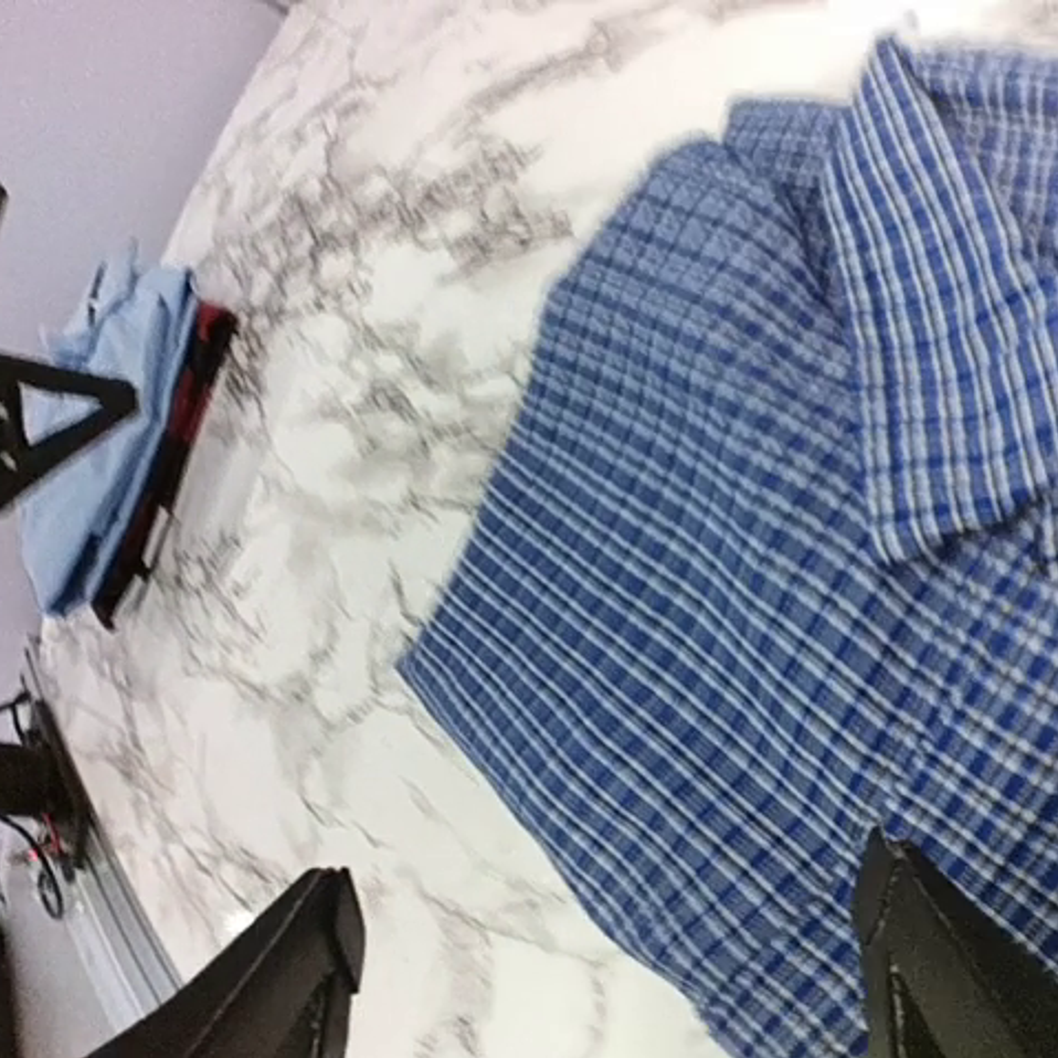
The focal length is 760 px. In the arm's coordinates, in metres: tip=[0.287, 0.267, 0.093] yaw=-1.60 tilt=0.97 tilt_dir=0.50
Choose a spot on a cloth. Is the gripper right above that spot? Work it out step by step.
Cloth: at (787, 595)
Going straight down, the gripper lands at: (748, 868)
Error right in the image ≈ 0.015 m
Error up in the image ≈ 0.050 m
Image right, in the arm's axes = (cos(yaw), sin(yaw)) = (cos(-1.60), sin(-1.60)) = (-0.029, -1.000)
Image up, in the arm's axes = (-sin(yaw), cos(yaw)) = (1.000, -0.029)
Move = error right × image right + error up × image up = 0.015 × (-0.029, -1.000) + 0.050 × (1.000, -0.029) = (0.050, -0.016) m
New position = tip + move = (0.287, 0.267) + (0.050, -0.016) = (0.337, 0.251) m
Length of the move = √(0.050² + (-0.016)²) = 0.052 m
Lined up (within 0.02 m)? 0.052 ≥ 0.02, so no
